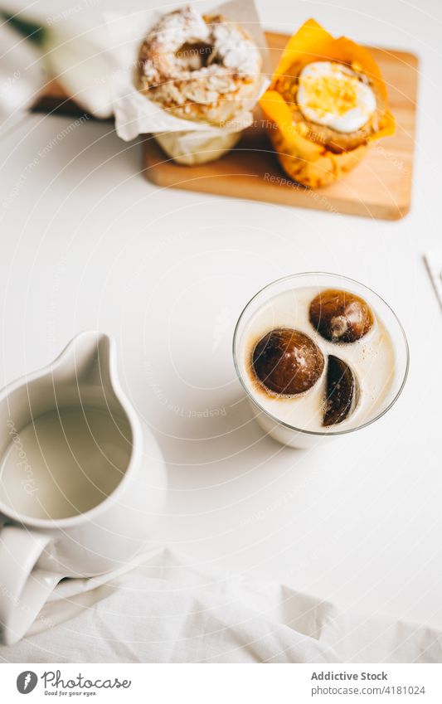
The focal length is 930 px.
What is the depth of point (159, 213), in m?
0.53
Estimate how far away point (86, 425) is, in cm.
44.8
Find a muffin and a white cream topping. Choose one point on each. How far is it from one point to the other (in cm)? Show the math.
Muffin: at (324, 106), depth ≈ 51.3 cm
White cream topping: at (335, 96), depth ≈ 51.6 cm
Gap in the image plane ≈ 0.9 cm
Depth gap = 51.6 - 51.3 = 0.3 cm
Total distance = sqrt(gap in the image plane^2 + depth gap^2) = sqrt(0.9^2 + 0.3^2) = 0.9 cm
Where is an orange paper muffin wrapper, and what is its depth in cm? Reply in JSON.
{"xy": [291, 133], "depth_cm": 50.7}
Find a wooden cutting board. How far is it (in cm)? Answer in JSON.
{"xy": [264, 165], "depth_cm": 53.2}
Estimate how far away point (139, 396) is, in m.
0.48
